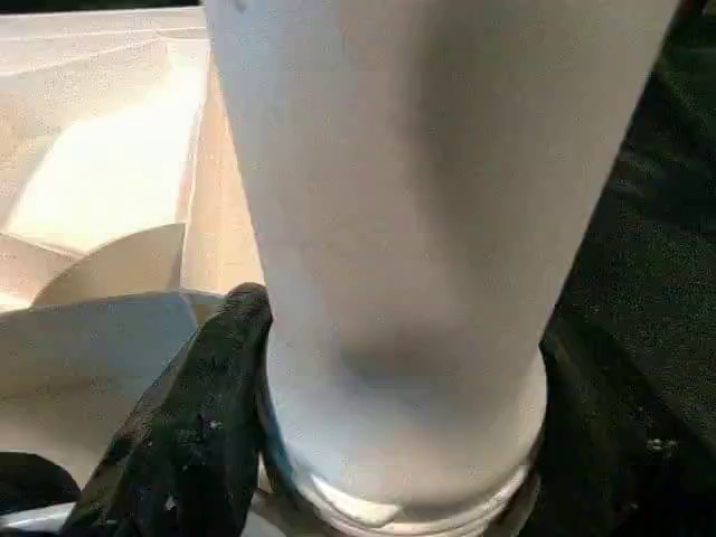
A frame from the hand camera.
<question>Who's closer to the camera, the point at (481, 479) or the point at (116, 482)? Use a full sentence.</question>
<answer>Of the point at (481, 479) and the point at (116, 482), the camera is closer to the point at (116, 482).</answer>
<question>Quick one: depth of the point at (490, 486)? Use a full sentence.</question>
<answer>The estimated depth of the point at (490, 486) from the camera is 81mm.</answer>
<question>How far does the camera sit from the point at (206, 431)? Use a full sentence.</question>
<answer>The camera sees the point at (206, 431) at a depth of 69mm.</answer>
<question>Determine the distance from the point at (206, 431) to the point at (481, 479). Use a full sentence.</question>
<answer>The direct distance between the point at (206, 431) and the point at (481, 479) works out to 50mm.</answer>
